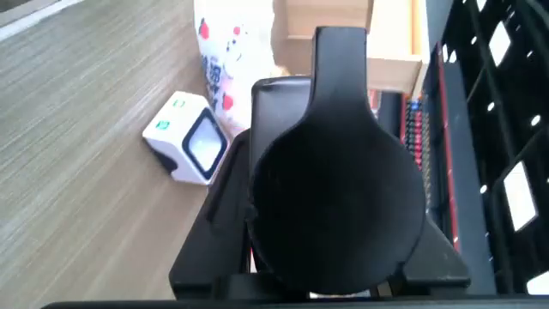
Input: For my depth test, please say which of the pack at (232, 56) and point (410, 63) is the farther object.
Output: point (410, 63)
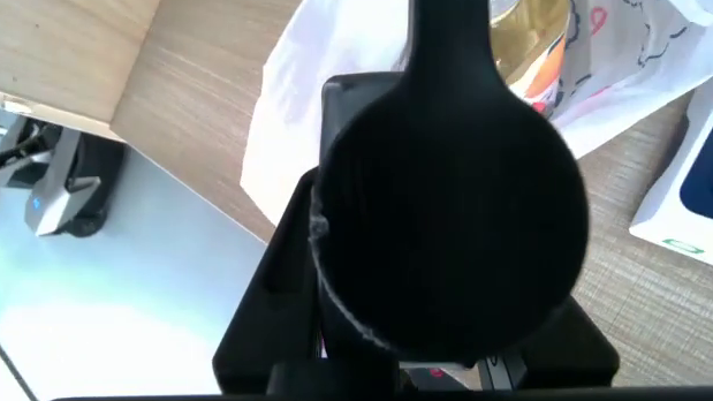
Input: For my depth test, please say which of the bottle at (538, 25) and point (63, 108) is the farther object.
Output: point (63, 108)
